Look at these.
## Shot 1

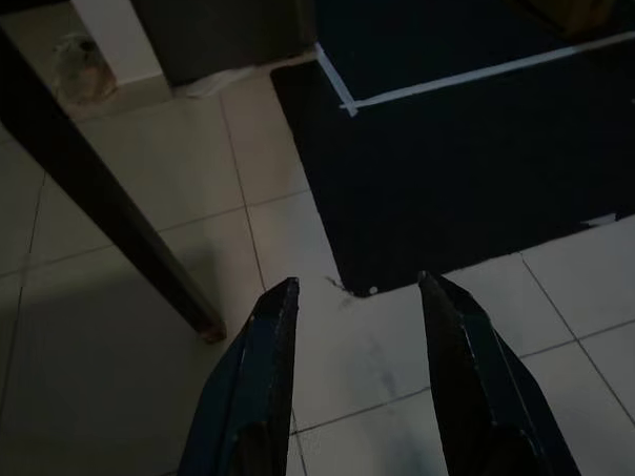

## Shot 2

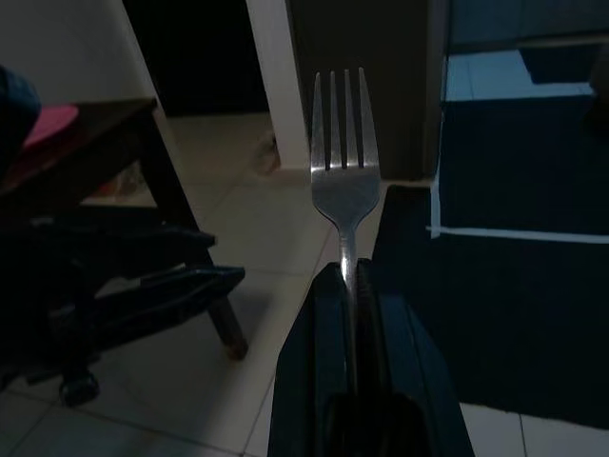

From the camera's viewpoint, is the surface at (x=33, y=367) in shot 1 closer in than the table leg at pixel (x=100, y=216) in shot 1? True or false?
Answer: False.
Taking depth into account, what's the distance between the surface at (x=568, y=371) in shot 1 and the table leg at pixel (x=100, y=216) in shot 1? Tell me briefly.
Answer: roughly 31.4 inches
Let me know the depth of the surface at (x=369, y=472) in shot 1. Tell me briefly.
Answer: I'd say 28.0 inches.
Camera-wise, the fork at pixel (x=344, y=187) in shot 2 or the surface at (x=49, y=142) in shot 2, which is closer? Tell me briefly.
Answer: The fork at pixel (x=344, y=187) in shot 2 is the nearer one.
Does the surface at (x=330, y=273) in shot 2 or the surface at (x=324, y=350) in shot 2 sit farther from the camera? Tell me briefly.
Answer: the surface at (x=330, y=273) in shot 2
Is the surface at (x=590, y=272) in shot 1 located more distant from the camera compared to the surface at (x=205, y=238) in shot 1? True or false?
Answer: False.
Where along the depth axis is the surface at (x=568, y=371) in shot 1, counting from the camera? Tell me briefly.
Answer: 30.3 inches from the camera.
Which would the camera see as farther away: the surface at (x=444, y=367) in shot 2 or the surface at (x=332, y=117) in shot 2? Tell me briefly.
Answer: The surface at (x=332, y=117) in shot 2 sits farther back.
